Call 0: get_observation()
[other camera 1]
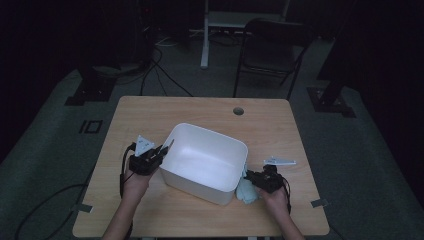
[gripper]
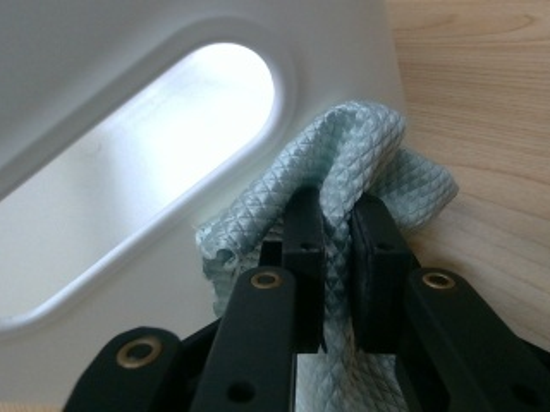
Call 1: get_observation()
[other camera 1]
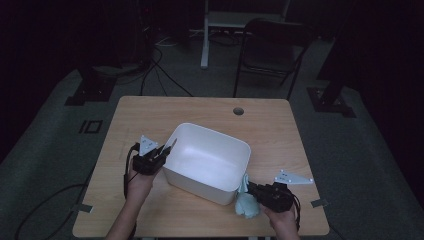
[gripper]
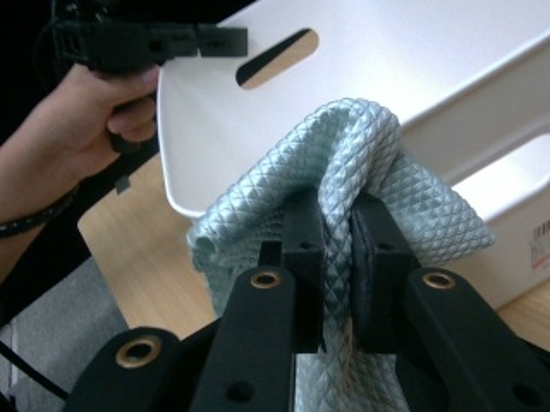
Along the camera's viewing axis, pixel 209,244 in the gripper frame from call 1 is 0.10 m out.
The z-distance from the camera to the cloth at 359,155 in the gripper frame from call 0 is 0.10 m.
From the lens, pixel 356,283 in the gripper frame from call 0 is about 0.08 m away.
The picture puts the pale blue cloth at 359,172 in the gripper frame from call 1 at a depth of 0.10 m.
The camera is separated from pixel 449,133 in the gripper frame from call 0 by 0.17 m.
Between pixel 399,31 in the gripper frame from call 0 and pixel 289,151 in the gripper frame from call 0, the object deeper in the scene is pixel 399,31 in the gripper frame from call 0.
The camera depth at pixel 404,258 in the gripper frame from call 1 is 0.07 m.
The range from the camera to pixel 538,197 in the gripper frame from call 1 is 0.15 m.
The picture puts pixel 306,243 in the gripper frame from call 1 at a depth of 0.08 m.
